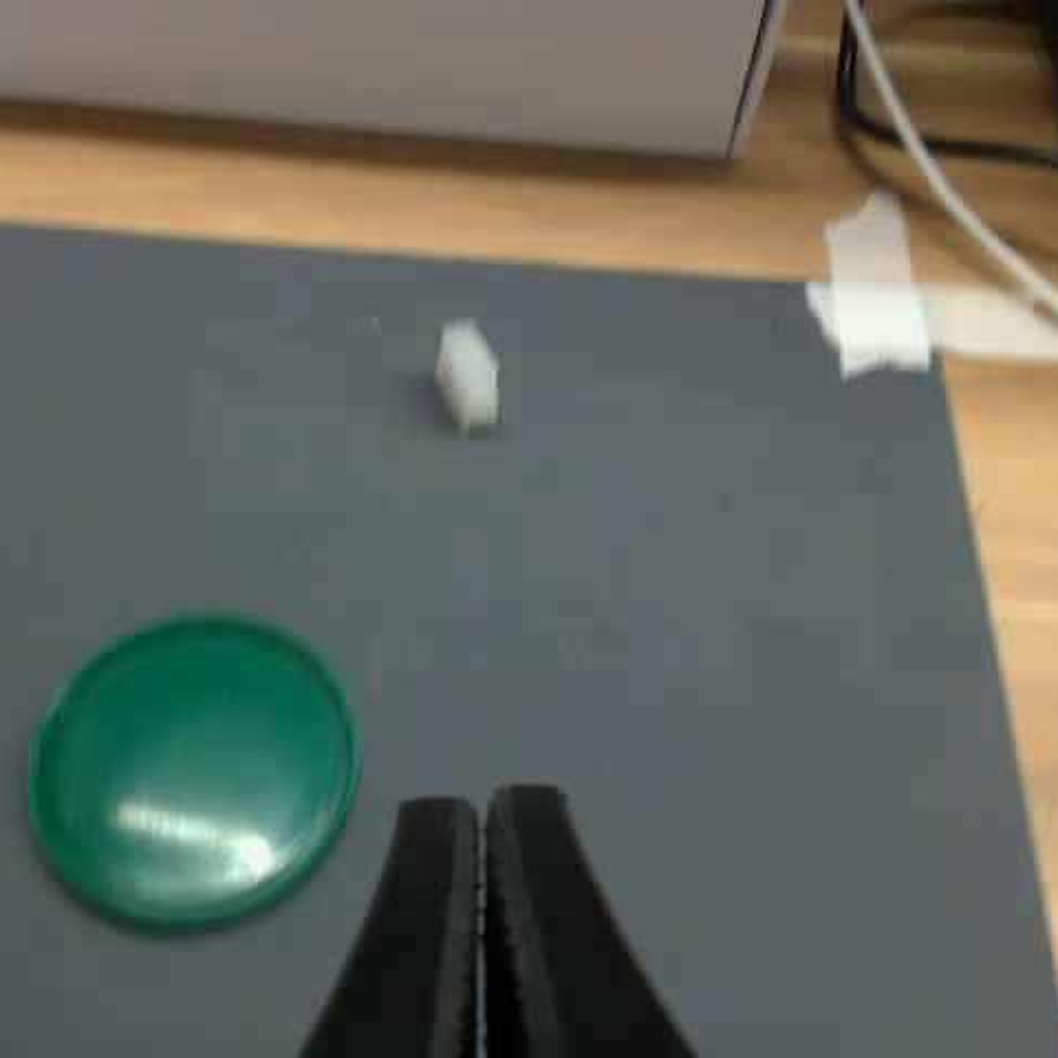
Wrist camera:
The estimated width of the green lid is 0.085 m.
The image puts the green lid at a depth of 0.358 m.
